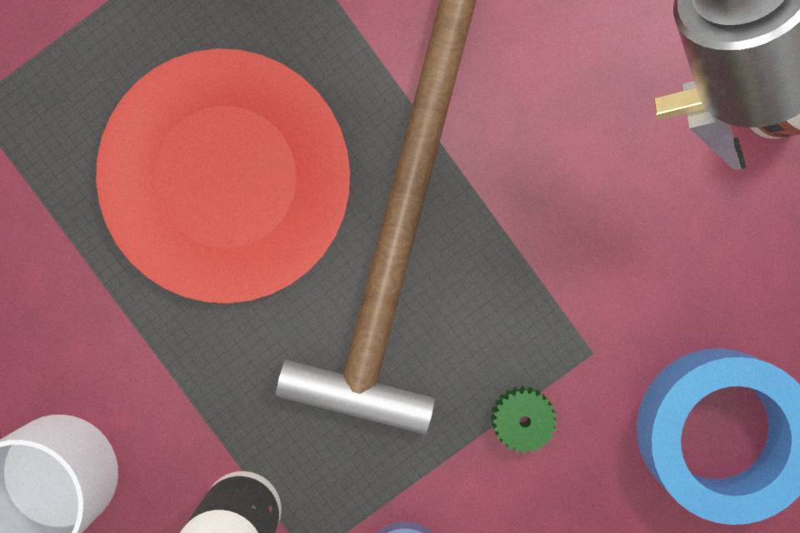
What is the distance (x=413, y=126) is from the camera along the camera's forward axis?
2.549 feet

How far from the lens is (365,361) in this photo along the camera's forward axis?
2.567ft

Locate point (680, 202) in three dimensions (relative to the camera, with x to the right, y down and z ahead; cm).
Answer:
(20.2, -4.6, 80.3)

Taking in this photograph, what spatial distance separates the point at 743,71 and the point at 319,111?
1.143 feet

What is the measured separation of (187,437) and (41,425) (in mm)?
103

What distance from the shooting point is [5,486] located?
808 millimetres

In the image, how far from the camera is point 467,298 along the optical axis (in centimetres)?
80.6

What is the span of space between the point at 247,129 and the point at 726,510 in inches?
16.81

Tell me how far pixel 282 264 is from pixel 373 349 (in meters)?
0.089

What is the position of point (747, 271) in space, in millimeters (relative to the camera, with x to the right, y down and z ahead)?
(251, 4, 806)

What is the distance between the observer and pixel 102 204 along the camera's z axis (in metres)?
0.788

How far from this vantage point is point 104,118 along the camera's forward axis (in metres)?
0.799

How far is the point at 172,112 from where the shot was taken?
792 millimetres

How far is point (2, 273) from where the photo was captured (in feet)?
2.642

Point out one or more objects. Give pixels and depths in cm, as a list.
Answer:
- plate (222, 176): 79.7 cm
